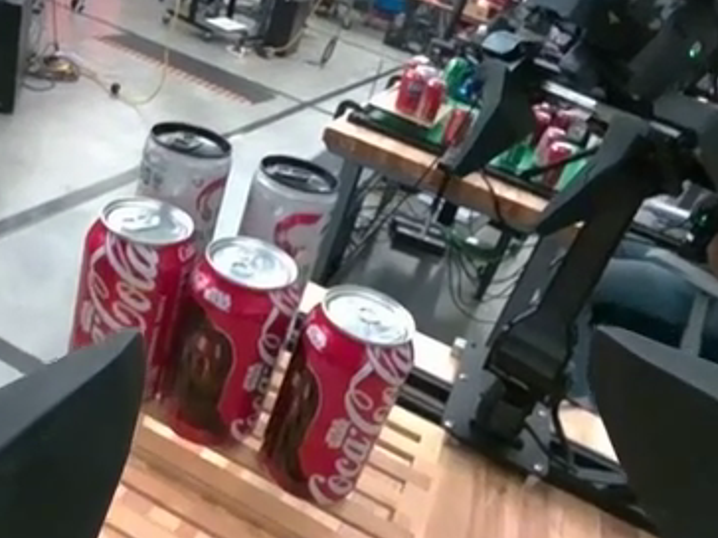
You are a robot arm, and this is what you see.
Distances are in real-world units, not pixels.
dist the spot at [244, 523] to the spot at [26, 54]? Answer in a sentence.
The direct distance between the spot at [244, 523] and the spot at [26, 54] works out to 144 in.
Depth reading at the spot at [80, 242]? Answer in a sentence.
The distance between the lens and the spot at [80, 242] is 92 in.
which one closer to camera, the spot at [26, 54] or the spot at [538, 38]? Answer in a sentence.
Between the spot at [26, 54] and the spot at [538, 38], the lens is nearest to the spot at [538, 38].
Measure how far the spot at [538, 38] and the spot at [46, 262] are from each other. Answer in a sentence.
The spot at [538, 38] and the spot at [46, 262] are 84 in apart.
I need to know which is nearer the camera, the spot at [46, 262] or the spot at [234, 390]. Answer in a sentence.
When the spot at [46, 262] and the spot at [234, 390] are compared by distance to the camera, the closer is the spot at [234, 390].
The spot at [244, 523] is how far from the camera? Answer in a sentence.
The spot at [244, 523] has a depth from the camera of 15 in.
Tell me how far into the scene the spot at [671, 84] sits, measured from the camera. Answer in a sentence.
The spot at [671, 84] has a depth from the camera of 15 in.
